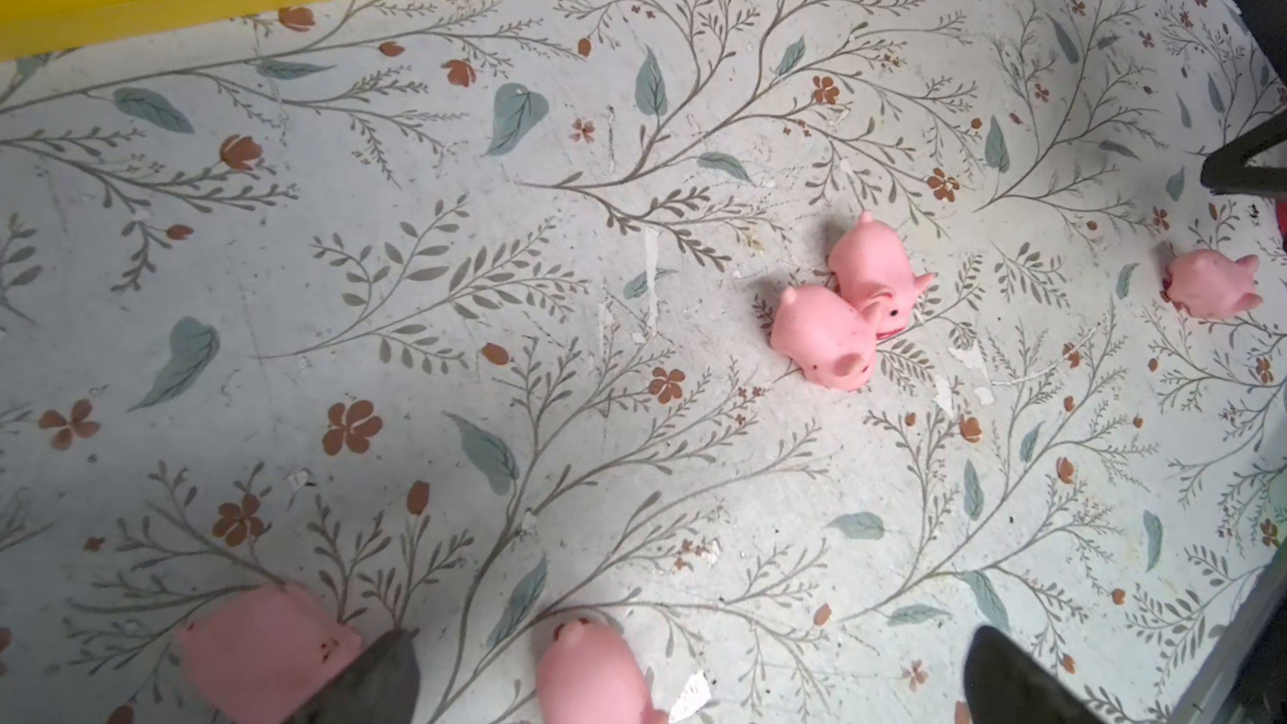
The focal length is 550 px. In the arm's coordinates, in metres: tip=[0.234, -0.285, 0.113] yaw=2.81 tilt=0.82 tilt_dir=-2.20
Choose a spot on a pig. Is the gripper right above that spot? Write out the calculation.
Pig: pixel (596, 705)
Spot straight below the gripper: (594, 600)
Offset right in the image ≈ -0.002 m
Offset up in the image ≈ -0.024 m
Image right, in the arm's axes = (cos(yaw), sin(yaw)) = (cos(2.81), sin(2.81)) = (-0.946, 0.326)
Image up, in the arm's axes = (-sin(yaw), cos(yaw)) = (-0.326, -0.946)
Move = offset right × image right + offset up × image up = -0.002 × (-0.946, 0.326) + (-0.024) × (-0.326, -0.946) = (0.010, 0.022) m
Goal = tip + move = (0.234, -0.285) + (0.010, 0.022) = (0.244, -0.263) m
Length of the move = √(0.010² + 0.022²) = 0.024 m
Lined up (within 0.02 m)? 0.024 ≥ 0.02, so no
